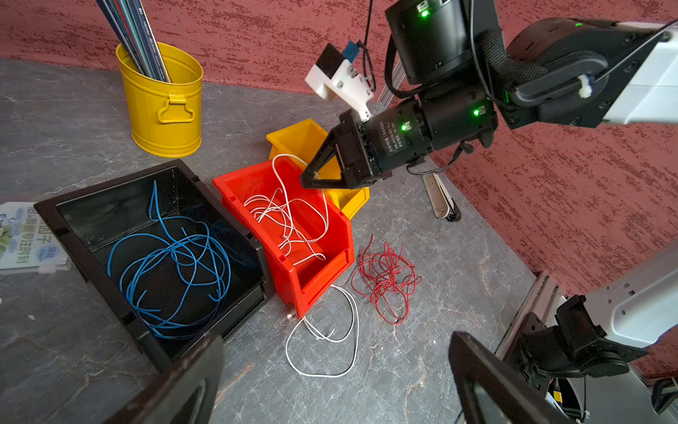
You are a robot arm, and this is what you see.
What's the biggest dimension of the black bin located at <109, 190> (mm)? 182 mm.
